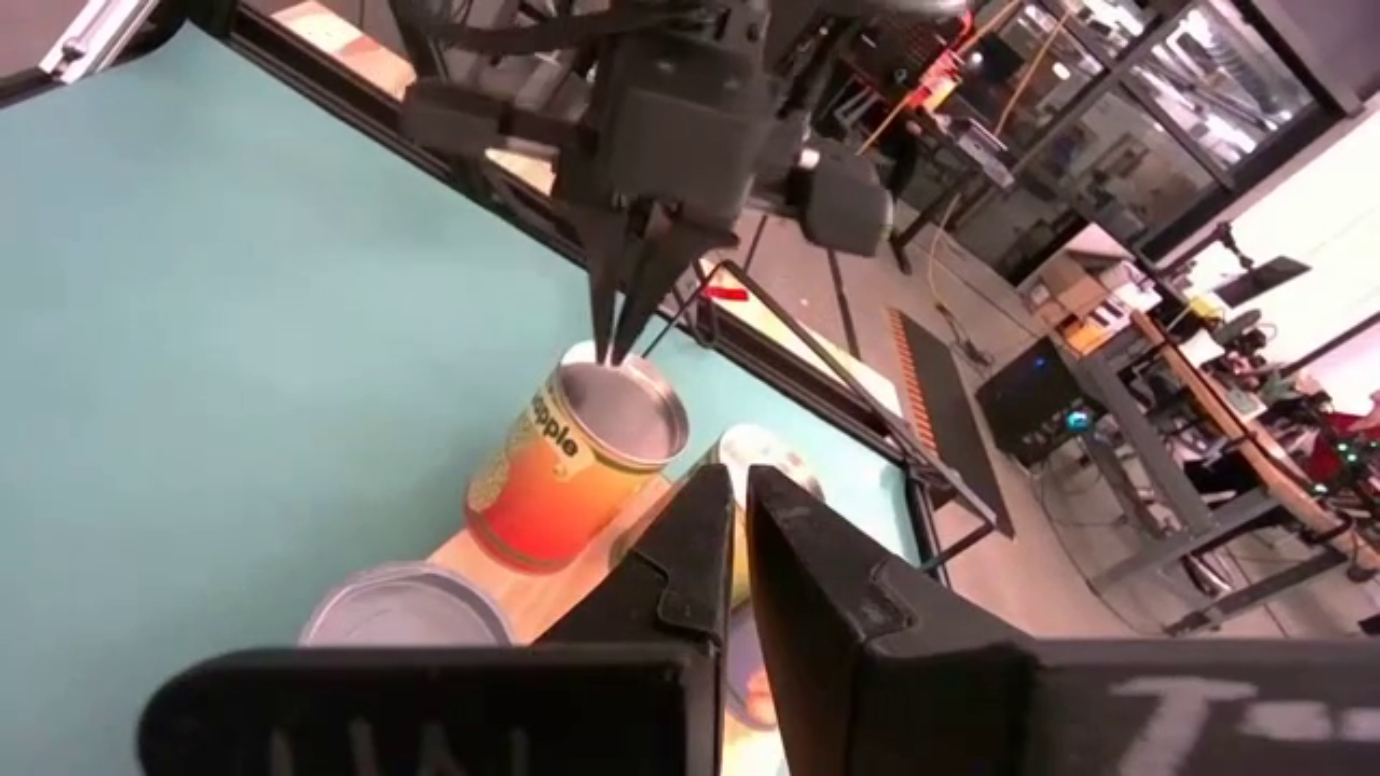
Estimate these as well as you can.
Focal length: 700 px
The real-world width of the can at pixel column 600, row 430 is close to 6.0 centimeters.
